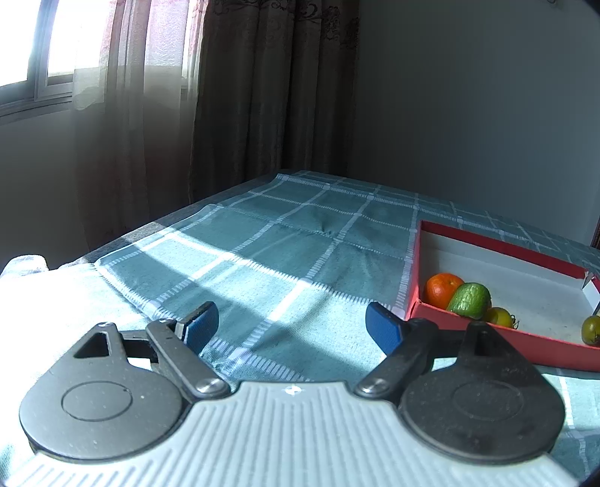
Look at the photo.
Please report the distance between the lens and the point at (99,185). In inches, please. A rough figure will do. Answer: About 23 in from the camera.
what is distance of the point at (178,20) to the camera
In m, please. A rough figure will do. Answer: Somewhere near 0.55 m.
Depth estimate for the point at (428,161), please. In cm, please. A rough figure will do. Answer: Its depth is about 111 cm.
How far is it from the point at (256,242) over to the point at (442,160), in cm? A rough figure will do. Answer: They're about 107 cm apart.
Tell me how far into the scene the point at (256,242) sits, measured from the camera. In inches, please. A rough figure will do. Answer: Roughly 13 in from the viewpoint.
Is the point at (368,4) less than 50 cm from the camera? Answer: no
